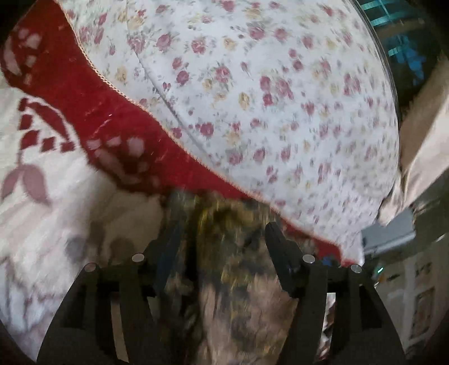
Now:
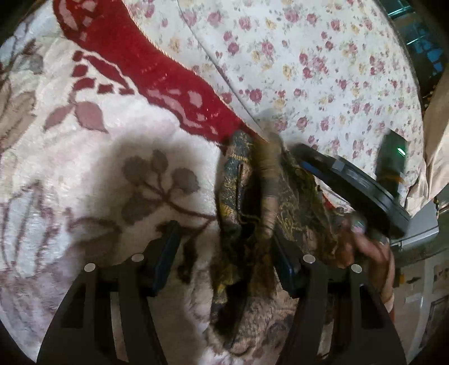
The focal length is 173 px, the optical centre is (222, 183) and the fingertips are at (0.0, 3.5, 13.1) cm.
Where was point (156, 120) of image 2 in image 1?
[92, 186]
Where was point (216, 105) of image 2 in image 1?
[163, 146]
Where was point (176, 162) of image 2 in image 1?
[114, 231]
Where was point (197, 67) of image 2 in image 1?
[145, 100]
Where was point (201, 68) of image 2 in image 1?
[148, 102]
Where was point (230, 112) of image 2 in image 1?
[178, 151]
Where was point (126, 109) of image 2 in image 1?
[65, 174]
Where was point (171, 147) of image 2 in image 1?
[108, 215]
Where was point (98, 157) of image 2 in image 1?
[46, 232]
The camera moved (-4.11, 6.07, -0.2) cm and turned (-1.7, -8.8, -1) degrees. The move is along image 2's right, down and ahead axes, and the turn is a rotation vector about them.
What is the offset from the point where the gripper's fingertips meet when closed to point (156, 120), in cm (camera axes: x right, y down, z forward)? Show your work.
Same point in image 1: (92, 186)
Lens distortion: too large to triangulate
Estimated depth ~ 15.3 cm
Right of the camera ~ -6.5 cm
Down from the camera ~ -6.2 cm
From the fingertips = (right, down, depth) - fingertips = (-6.5, -6.2, 15.3) - (0.0, 3.5, 13.1) = (-6.5, -9.7, 2.2) cm
Between the fingers? no
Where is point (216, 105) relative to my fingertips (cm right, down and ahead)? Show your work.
Same point in image 1: (163, 146)
Lens distortion: too large to triangulate
Estimated depth ~ 26.3 cm
Right of the camera ~ -0.9 cm
Down from the camera ~ -12.9 cm
From the fingertips = (right, down, depth) - fingertips = (-0.9, -12.9, 26.3) - (0.0, 3.5, 13.1) = (-0.9, -16.4, 13.2) cm
Between the fingers? no
